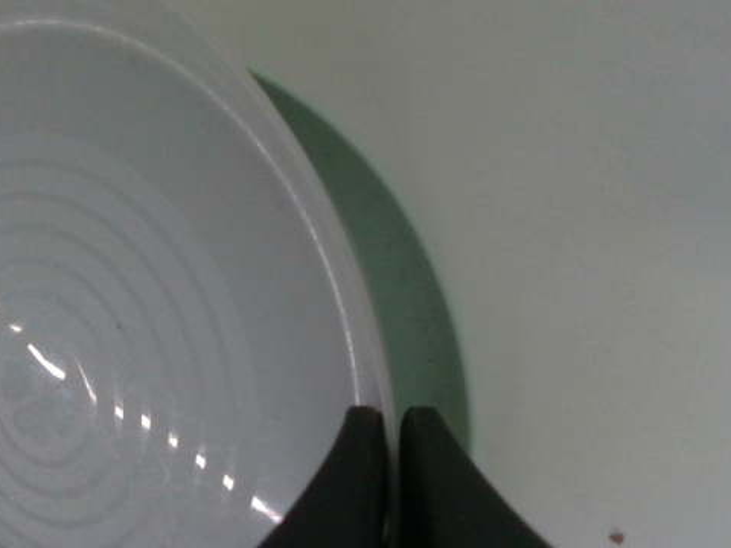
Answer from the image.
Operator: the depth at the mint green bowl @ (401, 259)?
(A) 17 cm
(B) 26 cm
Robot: A
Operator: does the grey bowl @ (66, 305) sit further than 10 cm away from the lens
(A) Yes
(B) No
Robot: A
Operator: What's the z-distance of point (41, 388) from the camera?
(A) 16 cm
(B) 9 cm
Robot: A
